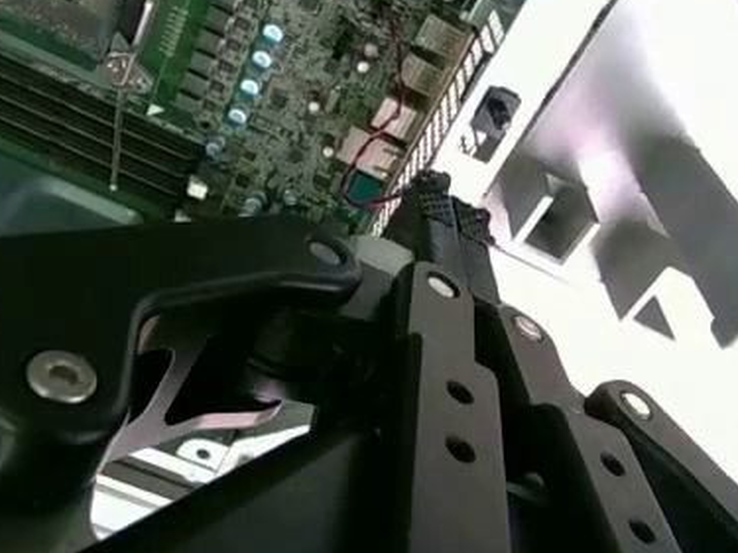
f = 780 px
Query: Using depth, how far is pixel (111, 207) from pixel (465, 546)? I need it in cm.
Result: Going straight from pixel (111, 207) to pixel (465, 546) covers 34.4 cm.
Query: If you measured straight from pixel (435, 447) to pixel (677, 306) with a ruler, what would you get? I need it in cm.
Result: The distance of pixel (435, 447) from pixel (677, 306) is about 37.1 cm.
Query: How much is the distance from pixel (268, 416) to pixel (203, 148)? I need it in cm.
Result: The actual distance between pixel (268, 416) and pixel (203, 148) is close to 27.3 cm.
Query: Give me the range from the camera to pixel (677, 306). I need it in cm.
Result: Pixel (677, 306) lies at roughly 41.6 cm from the camera.
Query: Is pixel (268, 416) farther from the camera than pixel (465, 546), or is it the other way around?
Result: Looking at pixel (268, 416) and pixel (465, 546), the one further back is pixel (268, 416).
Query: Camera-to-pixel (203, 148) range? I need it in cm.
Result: Looking through the camera, pixel (203, 148) is about 36.4 cm away.
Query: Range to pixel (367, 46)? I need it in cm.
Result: From the lens, pixel (367, 46) is about 32.5 cm away.
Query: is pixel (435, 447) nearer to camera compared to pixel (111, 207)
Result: Yes
